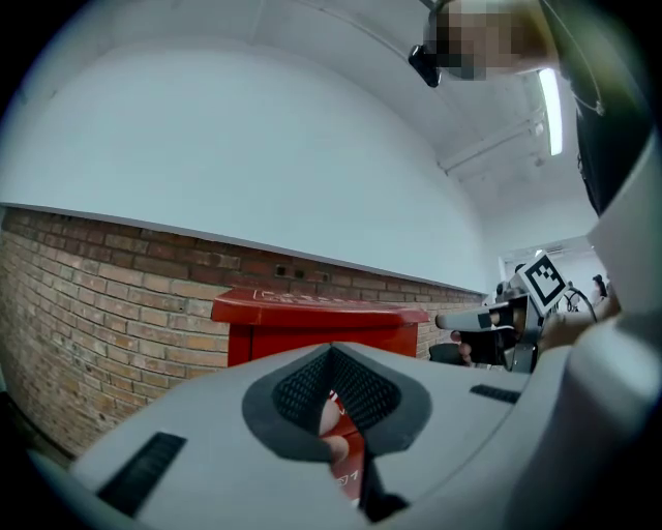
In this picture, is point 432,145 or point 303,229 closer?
point 303,229

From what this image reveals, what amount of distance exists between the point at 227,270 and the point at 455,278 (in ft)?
5.16

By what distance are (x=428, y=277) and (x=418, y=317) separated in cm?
76.1

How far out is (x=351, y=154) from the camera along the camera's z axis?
2.309 feet

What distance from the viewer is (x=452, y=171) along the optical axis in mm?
1464

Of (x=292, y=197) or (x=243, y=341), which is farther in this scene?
(x=292, y=197)

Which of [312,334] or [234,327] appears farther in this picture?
[312,334]

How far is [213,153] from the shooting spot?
0.39 metres

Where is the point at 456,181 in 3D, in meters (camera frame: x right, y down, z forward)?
(1.763, -1.177, 1.694)

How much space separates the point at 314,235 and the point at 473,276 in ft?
6.39

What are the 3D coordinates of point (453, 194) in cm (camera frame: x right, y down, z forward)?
(143.4, -83.5, 146.5)

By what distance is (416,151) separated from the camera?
1149 mm

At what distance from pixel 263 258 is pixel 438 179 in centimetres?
172.6

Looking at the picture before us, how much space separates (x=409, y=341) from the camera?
0.846ft

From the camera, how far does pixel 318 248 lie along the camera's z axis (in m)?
0.54

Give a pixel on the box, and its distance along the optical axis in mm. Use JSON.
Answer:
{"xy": [309, 317], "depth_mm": 176}

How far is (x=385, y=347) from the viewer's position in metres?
0.23

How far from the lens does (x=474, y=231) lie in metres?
1.74
